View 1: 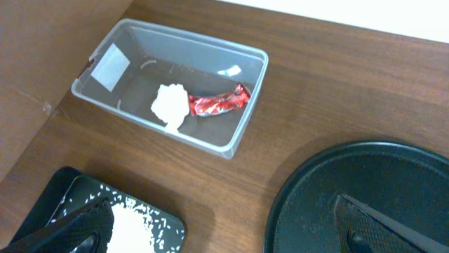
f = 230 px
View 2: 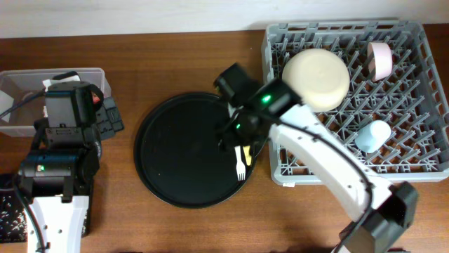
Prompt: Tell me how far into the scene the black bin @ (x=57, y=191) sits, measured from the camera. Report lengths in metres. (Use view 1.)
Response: Its depth is about 0.414 metres.

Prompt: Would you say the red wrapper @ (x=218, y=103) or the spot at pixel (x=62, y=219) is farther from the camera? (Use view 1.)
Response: The red wrapper @ (x=218, y=103) sits farther back.

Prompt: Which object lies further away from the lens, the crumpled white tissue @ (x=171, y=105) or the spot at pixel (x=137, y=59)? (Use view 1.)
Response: The farther one is the spot at pixel (x=137, y=59).

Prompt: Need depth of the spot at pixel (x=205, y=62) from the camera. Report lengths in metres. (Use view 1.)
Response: It's roughly 0.466 metres from the lens.

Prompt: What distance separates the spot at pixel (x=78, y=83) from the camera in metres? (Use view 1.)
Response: Its depth is about 0.425 metres.

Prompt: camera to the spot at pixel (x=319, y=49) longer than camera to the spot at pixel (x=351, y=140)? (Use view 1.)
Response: yes

